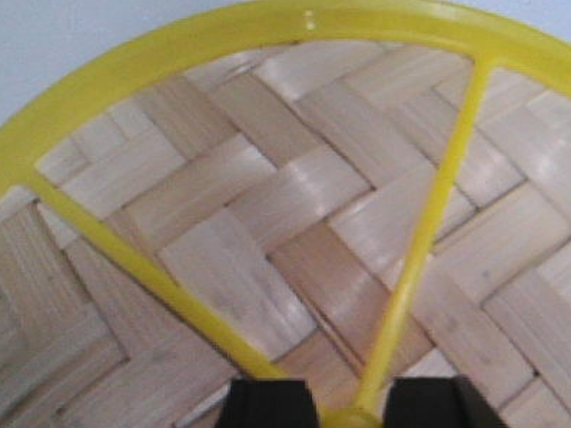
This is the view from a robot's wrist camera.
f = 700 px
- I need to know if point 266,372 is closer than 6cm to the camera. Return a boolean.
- False
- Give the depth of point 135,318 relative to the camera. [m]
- Looks like 0.141m.
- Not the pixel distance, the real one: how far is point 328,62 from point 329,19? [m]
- 0.012m or so.
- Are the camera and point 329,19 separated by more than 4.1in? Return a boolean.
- True
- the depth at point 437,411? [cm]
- Point 437,411 sits about 10.4cm away.
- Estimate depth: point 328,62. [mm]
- About 165mm from the camera.
